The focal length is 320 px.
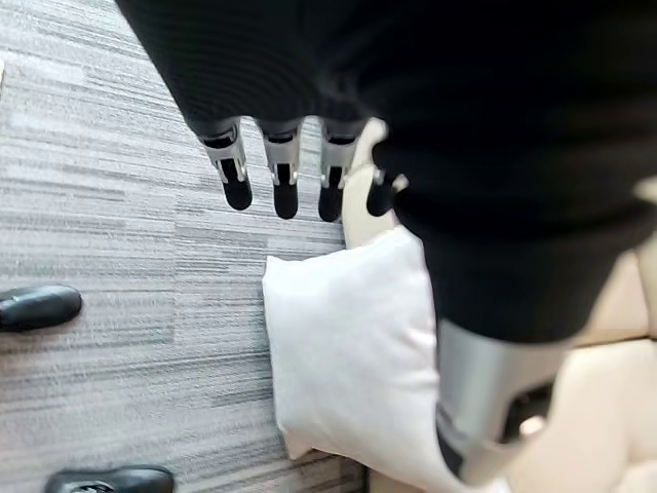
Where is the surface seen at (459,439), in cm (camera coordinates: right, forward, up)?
(2.9, 7.7, -4.1)

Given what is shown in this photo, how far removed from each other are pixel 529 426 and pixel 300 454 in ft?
2.13

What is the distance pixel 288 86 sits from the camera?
74mm

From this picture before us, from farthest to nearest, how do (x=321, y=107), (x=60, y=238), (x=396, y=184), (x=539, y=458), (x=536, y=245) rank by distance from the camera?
1. (x=60, y=238)
2. (x=539, y=458)
3. (x=396, y=184)
4. (x=321, y=107)
5. (x=536, y=245)

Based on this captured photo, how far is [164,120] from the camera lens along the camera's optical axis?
0.62m

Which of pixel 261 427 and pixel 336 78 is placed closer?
pixel 336 78

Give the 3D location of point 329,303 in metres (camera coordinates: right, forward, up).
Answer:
(-0.010, 0.507, -0.060)

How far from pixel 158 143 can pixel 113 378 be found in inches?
16.59

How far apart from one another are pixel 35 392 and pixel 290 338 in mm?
378

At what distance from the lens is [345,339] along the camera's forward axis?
1.535 ft

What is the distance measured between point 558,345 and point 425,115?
0.165ft

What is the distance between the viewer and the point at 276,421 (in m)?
0.62

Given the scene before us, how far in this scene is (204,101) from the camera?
8.5 centimetres

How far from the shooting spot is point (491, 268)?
0.05m

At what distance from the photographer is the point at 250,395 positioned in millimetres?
606

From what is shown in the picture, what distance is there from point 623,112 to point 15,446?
686 mm

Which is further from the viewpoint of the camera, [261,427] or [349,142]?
[261,427]

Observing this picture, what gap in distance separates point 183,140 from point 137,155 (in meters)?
0.09

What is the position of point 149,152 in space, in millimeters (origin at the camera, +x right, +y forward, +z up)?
(-345, 598, 209)

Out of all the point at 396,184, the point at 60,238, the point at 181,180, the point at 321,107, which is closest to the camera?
the point at 321,107

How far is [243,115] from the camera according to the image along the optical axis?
0.09 m

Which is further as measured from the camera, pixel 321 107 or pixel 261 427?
pixel 261 427

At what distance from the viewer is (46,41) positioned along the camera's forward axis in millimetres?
550
